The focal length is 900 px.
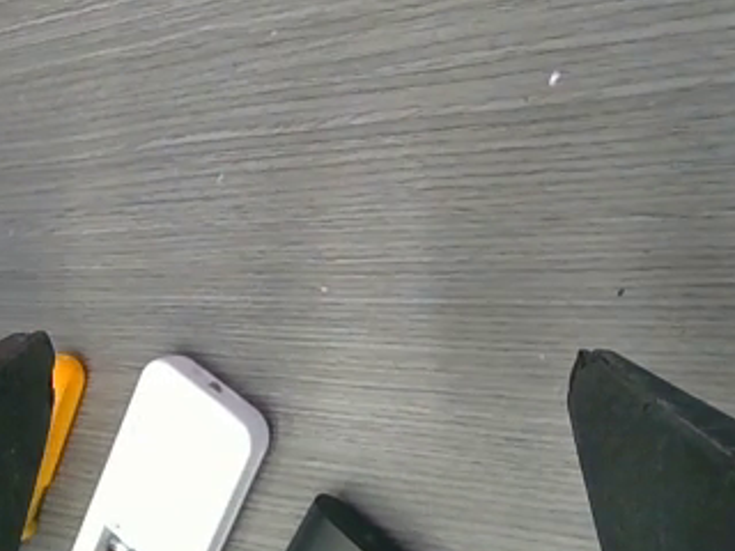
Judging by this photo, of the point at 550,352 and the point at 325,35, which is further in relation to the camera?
the point at 325,35

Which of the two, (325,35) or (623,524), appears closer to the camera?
(623,524)

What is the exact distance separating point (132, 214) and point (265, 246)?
0.059m

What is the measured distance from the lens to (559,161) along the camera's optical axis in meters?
0.235

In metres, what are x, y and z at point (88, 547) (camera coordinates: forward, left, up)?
(0.301, 0.094, -0.092)

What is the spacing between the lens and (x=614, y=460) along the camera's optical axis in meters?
0.128

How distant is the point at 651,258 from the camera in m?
0.225

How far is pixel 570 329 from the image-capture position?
0.773 ft

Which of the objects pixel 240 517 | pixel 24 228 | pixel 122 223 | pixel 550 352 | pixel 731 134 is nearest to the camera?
pixel 731 134

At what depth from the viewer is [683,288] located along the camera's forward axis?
0.221 metres

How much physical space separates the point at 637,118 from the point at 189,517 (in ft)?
0.576

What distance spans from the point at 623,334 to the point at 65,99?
216 millimetres

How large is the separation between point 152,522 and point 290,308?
0.081m

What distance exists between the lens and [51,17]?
1.076ft

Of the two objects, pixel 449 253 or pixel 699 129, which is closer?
pixel 699 129

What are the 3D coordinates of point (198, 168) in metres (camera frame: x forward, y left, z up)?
(0.295, 0.056, 0.035)

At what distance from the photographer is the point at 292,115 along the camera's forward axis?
0.905ft

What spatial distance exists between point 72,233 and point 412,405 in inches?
5.82

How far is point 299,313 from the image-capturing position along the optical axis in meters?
0.277

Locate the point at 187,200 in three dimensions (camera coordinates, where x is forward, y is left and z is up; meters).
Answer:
(0.298, 0.060, 0.025)

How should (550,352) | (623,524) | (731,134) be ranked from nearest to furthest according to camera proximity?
(623,524) → (731,134) → (550,352)

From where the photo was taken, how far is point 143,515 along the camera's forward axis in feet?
0.940

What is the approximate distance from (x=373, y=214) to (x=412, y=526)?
3.57 inches
